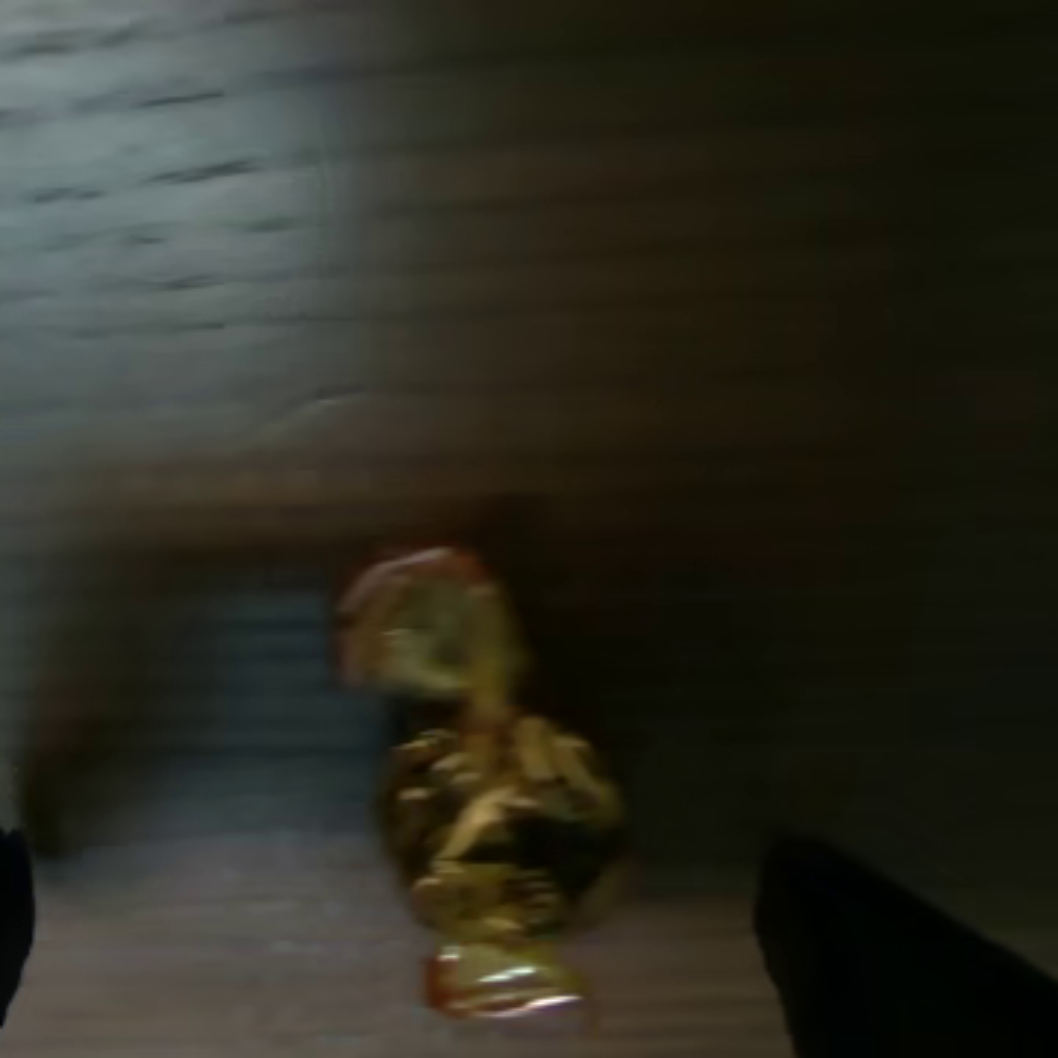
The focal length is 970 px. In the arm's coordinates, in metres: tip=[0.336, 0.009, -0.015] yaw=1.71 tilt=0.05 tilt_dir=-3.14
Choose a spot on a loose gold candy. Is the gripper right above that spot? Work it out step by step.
Loose gold candy: at (471, 800)
Where the gripper would land: (409, 833)
Error right in the image: about 0.005 m
Error up in the image: about 0.016 m
Image right, in the arm's axes = (cos(yaw), sin(yaw)) = (cos(1.71), sin(1.71)) = (-0.139, 0.990)
Image up, in the arm's axes = (-sin(yaw), cos(yaw)) = (-0.990, -0.139)
Move = error right * image right + error up * image up = 0.005 * (-0.139, 0.990) + 0.016 * (-0.990, -0.139) = (-0.017, 0.003) m
Goal = tip + move = (0.336, 0.009) + (-0.017, 0.003) = (0.319, 0.012) m
Distance to move = sqrt((-0.017)^2 + 0.003^2) = 0.017 m
Lined up (within 0.02 m)? 0.017 < 0.02, so yes
